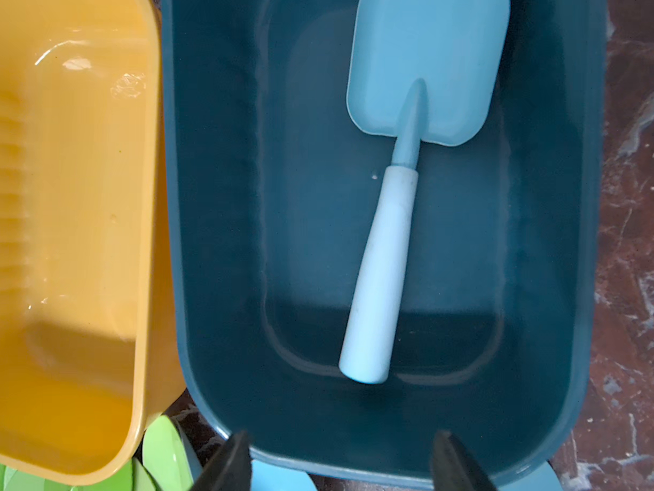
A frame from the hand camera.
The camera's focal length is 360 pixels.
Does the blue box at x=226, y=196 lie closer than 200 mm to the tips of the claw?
yep
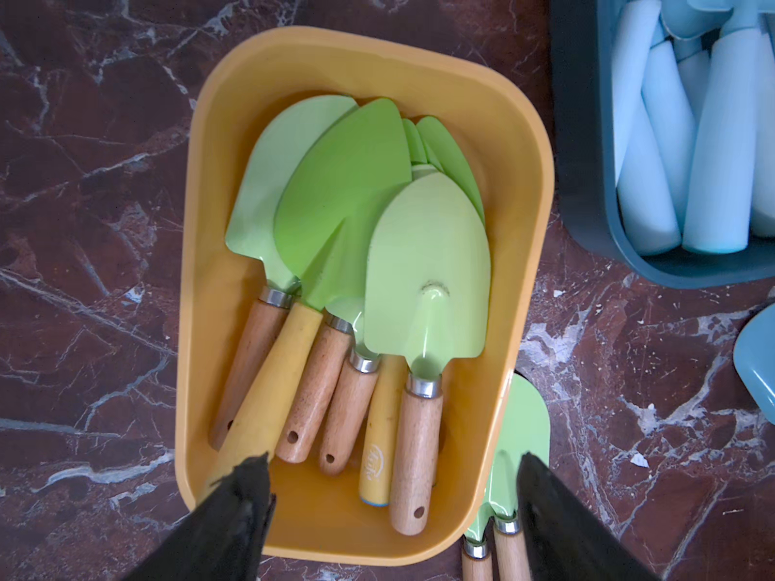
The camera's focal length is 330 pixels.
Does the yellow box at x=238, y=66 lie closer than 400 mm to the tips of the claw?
yep
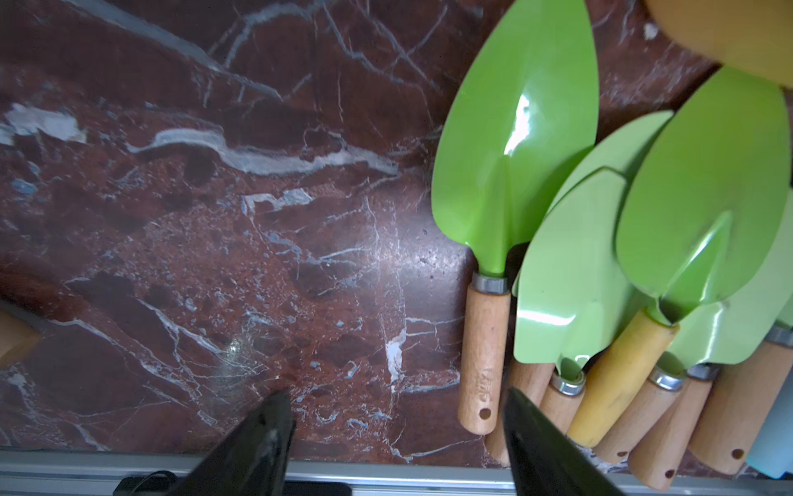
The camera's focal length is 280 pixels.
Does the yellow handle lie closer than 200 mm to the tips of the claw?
yep
